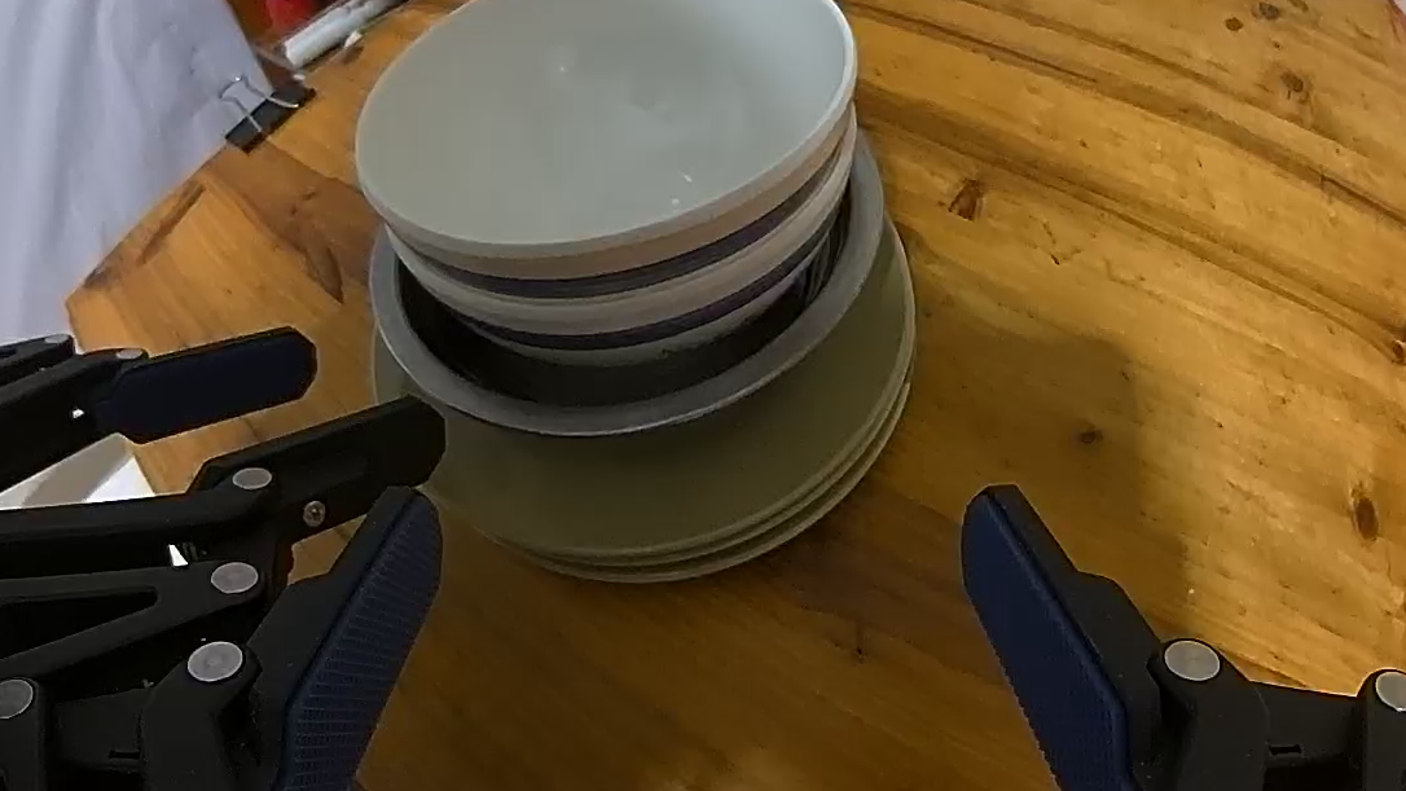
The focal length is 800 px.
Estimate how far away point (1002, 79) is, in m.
0.30
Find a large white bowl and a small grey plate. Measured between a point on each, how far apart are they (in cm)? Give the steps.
Large white bowl: at (607, 113), depth ≈ 19.0 cm
Small grey plate: at (449, 387), depth ≈ 16.3 cm
Offset in the image plane ≈ 7.1 cm
Depth offset = 19.0 - 16.3 = 2.7 cm
Distance = √(offset in the image plane² + depth offset²) = √(7.1² + 2.7²) = 7.6 cm
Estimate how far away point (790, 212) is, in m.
0.15
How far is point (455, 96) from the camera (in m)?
0.18
